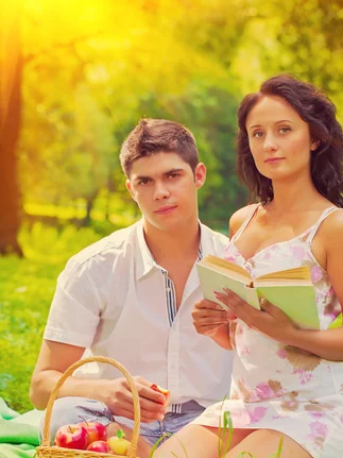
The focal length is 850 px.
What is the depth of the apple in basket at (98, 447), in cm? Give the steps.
Opposite edges: (87, 447), (109, 450)
Real span ≈ 9.2 cm
Apparent span = √((109 − 87)² + (450 − 447)²) = 22 px
Depth = focal length × real span ÷ apparent span = 850 × 9.2 ÷ 22 = 355.5 cm
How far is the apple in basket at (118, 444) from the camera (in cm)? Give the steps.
Opposite edges: (118, 430), (118, 455)
Real span ≈ 10.2 cm
Apparent span = 455 − 430 = 25 px
Depth = focal length × real span ÷ apparent span = 850 × 10.2 ÷ 25 = 346.8 cm
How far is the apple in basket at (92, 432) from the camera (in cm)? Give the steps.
Opposite edges: (83, 427), (105, 427)
Real span ≈ 9.6 cm
Apparent span = 105 − 83 = 22 px
Depth = focal length × real span ÷ apparent span = 850 × 9.6 ÷ 22 = 370.9 cm
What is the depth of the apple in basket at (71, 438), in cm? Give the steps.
Opposite edges: (55, 437), (87, 437)
Real span ≈ 13.2 cm
Apparent span = 87 − 55 = 32 px
Depth = focal length × real span ÷ apparent span = 850 × 13.2 ÷ 32 = 350.6 cm
